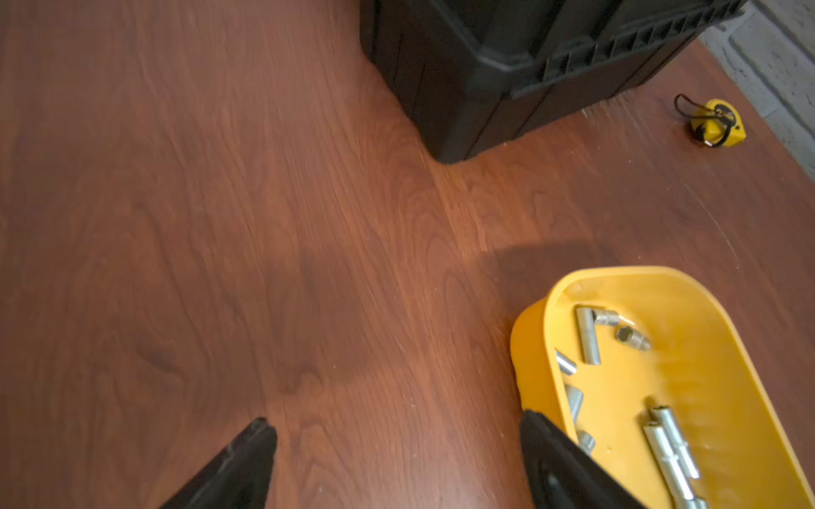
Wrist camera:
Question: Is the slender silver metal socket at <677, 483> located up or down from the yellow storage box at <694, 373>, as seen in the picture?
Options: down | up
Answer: down

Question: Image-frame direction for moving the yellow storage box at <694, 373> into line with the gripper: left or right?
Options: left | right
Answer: left

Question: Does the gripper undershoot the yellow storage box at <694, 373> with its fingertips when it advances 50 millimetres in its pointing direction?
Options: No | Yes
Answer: Yes

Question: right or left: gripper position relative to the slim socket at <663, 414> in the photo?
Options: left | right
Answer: left

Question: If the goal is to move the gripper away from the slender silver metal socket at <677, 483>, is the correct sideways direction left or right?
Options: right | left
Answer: left

